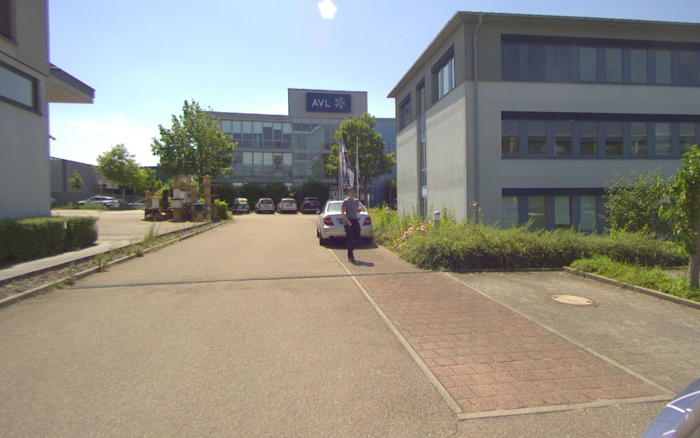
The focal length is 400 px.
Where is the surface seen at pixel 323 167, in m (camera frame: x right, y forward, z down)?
(-3.37, 51.81, -6.48)

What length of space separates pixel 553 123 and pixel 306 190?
105 feet

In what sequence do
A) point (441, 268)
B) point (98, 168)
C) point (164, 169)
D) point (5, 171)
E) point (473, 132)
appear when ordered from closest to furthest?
point (441, 268), point (5, 171), point (473, 132), point (164, 169), point (98, 168)

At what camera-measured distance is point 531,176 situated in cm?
1700

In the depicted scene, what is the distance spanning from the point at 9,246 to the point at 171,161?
3186cm

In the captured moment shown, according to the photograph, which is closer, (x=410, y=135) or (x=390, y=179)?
(x=410, y=135)

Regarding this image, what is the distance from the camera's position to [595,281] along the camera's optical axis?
7.48 m

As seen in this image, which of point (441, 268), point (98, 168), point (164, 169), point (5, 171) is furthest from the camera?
point (98, 168)

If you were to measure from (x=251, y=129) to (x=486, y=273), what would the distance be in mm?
44355

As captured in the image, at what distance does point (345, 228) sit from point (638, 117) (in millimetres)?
15992

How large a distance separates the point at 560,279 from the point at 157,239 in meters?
12.1

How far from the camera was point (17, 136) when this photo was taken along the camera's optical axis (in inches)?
412

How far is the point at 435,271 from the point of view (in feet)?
26.9

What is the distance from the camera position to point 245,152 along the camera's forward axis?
158 ft

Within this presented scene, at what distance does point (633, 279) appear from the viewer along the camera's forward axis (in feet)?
23.3

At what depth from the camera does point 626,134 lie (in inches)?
693

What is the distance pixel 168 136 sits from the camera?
36.0 metres

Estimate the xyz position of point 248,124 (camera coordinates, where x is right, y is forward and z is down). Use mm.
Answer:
(-12231, 48310, -11061)

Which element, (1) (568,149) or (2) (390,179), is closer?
(1) (568,149)

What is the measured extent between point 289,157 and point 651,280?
149ft

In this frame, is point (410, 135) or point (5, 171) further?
point (410, 135)

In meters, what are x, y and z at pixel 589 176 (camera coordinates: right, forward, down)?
(10.51, 17.27, -1.80)

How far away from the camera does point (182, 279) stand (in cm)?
777
